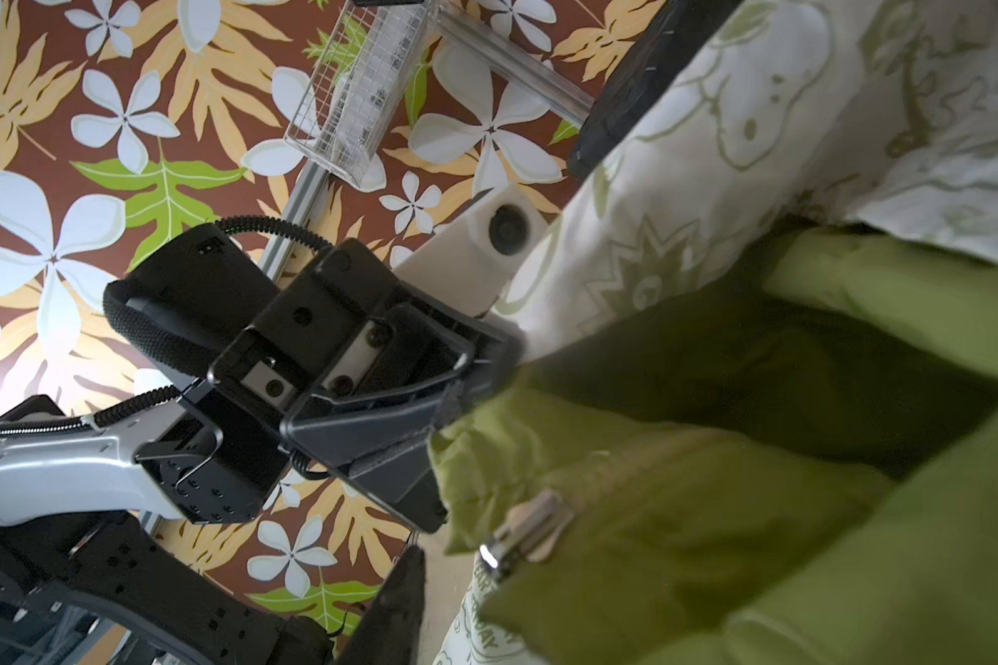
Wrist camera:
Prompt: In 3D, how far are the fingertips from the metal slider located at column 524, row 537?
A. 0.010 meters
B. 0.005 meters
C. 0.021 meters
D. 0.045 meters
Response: C

